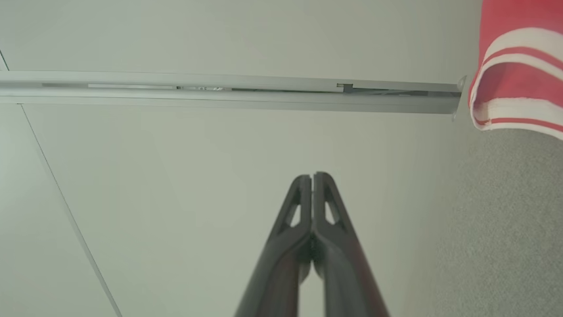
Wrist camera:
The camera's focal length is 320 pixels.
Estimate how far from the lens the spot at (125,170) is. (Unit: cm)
90.7cm
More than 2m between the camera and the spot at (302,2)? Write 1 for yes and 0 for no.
0
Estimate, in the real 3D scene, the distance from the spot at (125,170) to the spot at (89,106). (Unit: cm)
18.9cm
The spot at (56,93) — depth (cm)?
79.4cm
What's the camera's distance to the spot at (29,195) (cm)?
99.4cm
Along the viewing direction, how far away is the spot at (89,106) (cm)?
81.4cm
